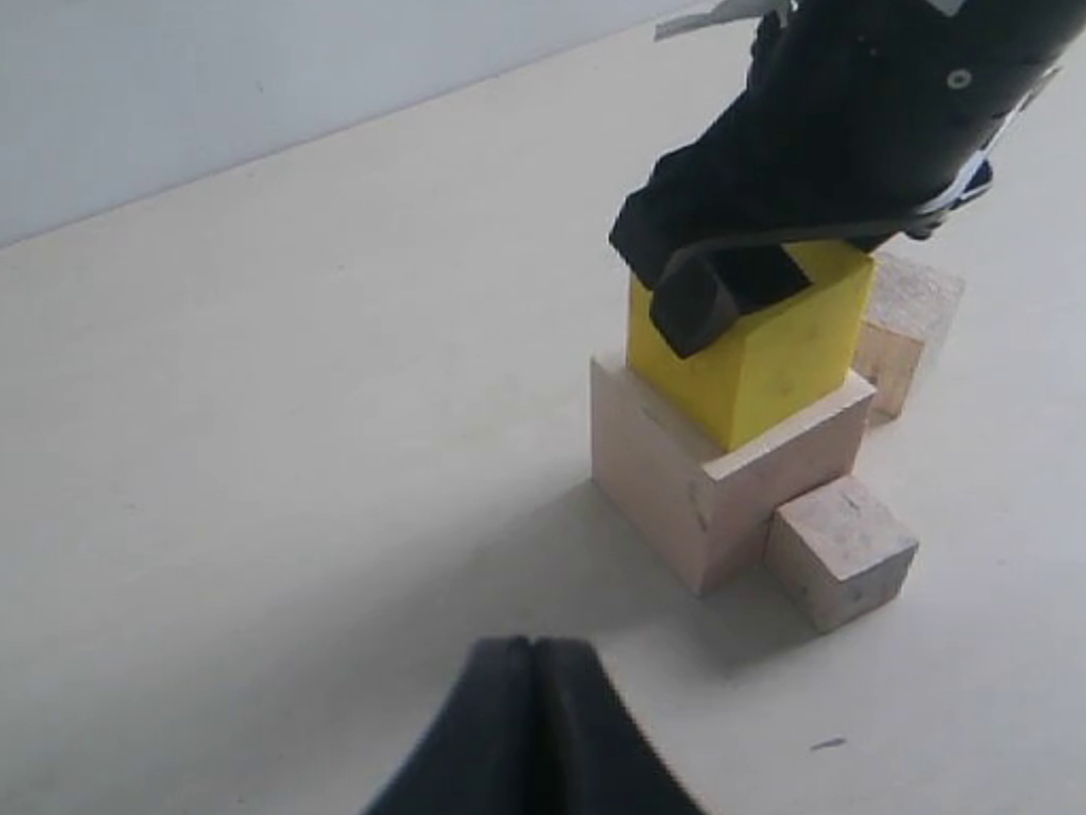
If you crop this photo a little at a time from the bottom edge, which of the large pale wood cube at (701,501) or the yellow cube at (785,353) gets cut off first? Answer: the large pale wood cube
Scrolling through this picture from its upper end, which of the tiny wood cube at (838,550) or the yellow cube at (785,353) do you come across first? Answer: the yellow cube
